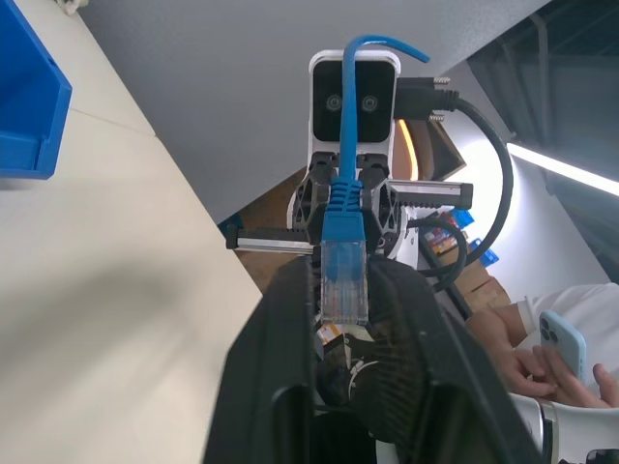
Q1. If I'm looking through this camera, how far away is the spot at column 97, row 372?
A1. 0.243 m

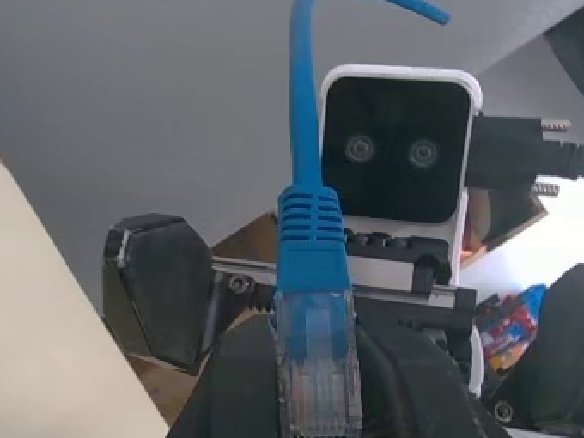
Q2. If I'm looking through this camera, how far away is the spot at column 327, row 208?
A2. 0.110 m

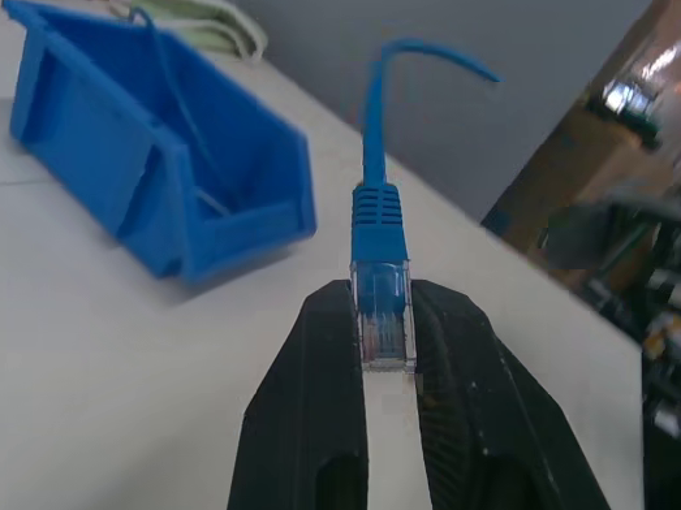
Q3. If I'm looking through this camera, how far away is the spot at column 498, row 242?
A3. 0.624 m

